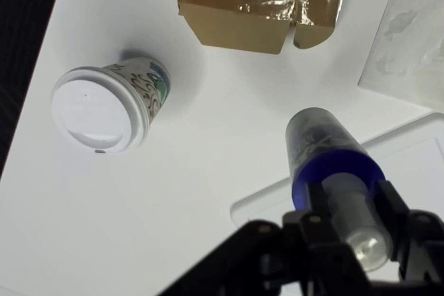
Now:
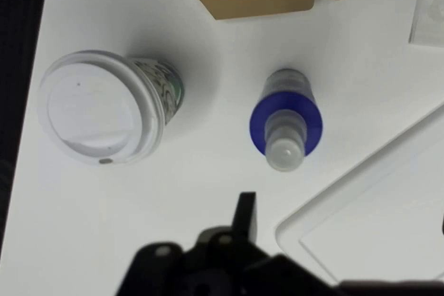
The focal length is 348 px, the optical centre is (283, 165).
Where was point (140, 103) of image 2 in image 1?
[131, 116]
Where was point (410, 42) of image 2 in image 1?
[359, 85]
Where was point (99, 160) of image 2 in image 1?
[95, 150]
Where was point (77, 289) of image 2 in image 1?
[60, 224]
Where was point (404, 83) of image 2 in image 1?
[349, 116]
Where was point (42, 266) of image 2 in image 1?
[32, 201]
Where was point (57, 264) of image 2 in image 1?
[45, 202]
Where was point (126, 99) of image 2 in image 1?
[120, 112]
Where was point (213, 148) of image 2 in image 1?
[188, 136]
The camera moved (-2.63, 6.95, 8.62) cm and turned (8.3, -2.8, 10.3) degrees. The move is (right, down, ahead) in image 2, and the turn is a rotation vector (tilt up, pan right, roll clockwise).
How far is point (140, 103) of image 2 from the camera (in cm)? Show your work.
Match in image 1: (131, 116)
Lens distortion: small
With the camera's turn undone = (131, 116) rotated by (-8.3, 2.8, -10.3) degrees = (150, 193)
Shift in y = 193 − 103 = 90 px
Pixels from centre = 193 − 165 = 28 px
Depth = (focal length × move down − pixels from centre × move ahead) / shift = (348 × 6.95 − 28 × 8.62) / 90 = (2418.6 − 241.36) / 90 = 2177.24 / 90 = 24.2 cm
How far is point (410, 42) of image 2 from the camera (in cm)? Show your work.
Match in image 1: (359, 85)
Lens distortion: small
With the camera's turn undone = (359, 85) rotated by (-8.3, 2.8, -10.3) degrees = (364, 122)
Shift in y = 122 − 42 = 80 px
Pixels from centre = 122 − 165 = -43 px
Depth = (focal length × move down − pixels from centre × move ahead) / shift = (348 × 6.95 − (-43) × 8.62) / 80 = (2418.6 − (-370.66)) / 80 = 2789.26 / 80 = 34.9 cm
